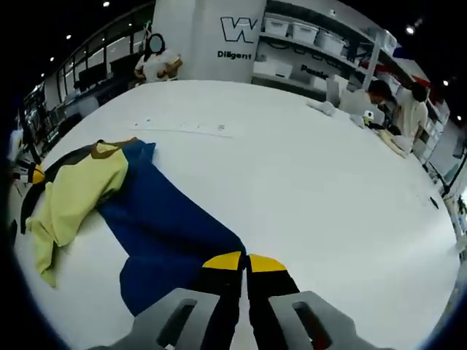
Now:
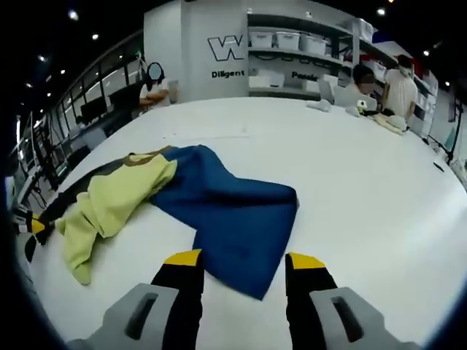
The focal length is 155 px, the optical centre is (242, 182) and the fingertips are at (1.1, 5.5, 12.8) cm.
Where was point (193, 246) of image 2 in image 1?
[120, 274]
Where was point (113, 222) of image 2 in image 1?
[65, 230]
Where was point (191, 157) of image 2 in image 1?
[141, 163]
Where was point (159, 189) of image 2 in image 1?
[107, 199]
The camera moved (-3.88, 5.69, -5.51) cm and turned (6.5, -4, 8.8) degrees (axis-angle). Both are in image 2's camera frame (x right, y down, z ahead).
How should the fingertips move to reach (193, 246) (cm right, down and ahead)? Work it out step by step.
Same point in image 1: (120, 274)
Lens distortion: too large to triangulate
Depth ≈ 15.0 cm
Right of the camera ≈ -5.3 cm
Down from the camera ≈ 6.8 cm
From the fingertips = (right, down, depth) - fingertips = (-5.3, 6.8, 15.0) - (1.1, 5.5, 12.8) = (-6.4, 1.3, 2.2) cm
Would closing now pinch that exact spot? no
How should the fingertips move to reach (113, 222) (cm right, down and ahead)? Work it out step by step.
Same point in image 1: (65, 230)
Lens distortion: too large to triangulate
Depth ≈ 15.8 cm
Right of the camera ≈ -18.4 cm
Down from the camera ≈ 5.7 cm
From the fingertips = (right, down, depth) - fingertips = (-18.4, 5.7, 15.8) - (1.1, 5.5, 12.8) = (-19.5, 0.2, 3.0) cm
Would closing now pinch that exact spot? no
